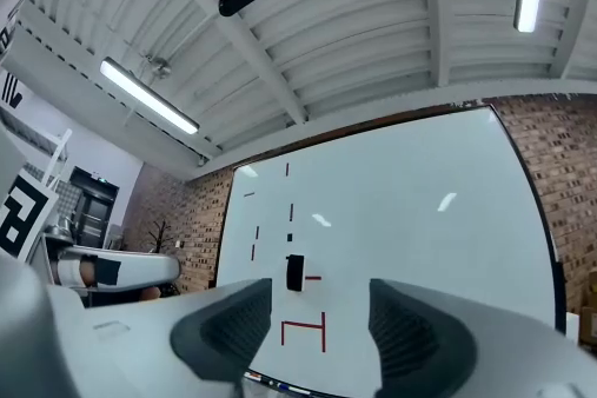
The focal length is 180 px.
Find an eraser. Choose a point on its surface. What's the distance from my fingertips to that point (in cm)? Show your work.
Where the fingertips would meet: pixel (306, 275), depth ≈ 10.7 cm
Eraser: pixel (294, 272), depth ≈ 52.0 cm
Ahead = object depth - fingertip depth = 52.0 - 10.7 = 41.3 cm
Right of the fingertips ≈ -6.2 cm
Down from the fingertips ≈ 19.7 cm
Total distance = √(ahead² + right² + down²) = √(41.3² + (-6.2)² + 19.7²) = 46.2 cm
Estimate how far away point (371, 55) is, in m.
1.388
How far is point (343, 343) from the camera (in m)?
0.400
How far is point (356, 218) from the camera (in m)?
0.535
